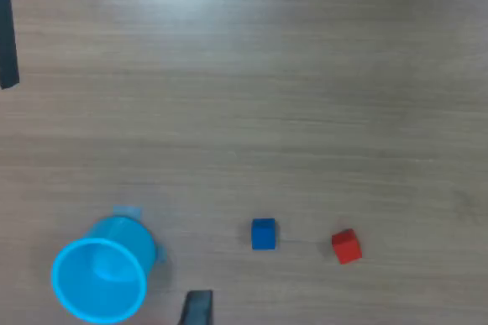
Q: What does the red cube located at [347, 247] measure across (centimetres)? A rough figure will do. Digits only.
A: 3
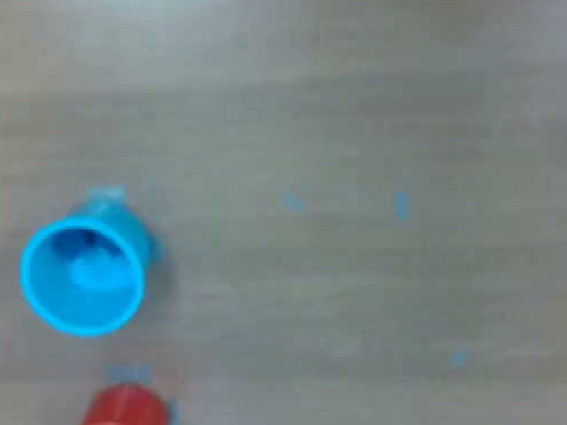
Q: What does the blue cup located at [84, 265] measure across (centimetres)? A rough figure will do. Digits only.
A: 11
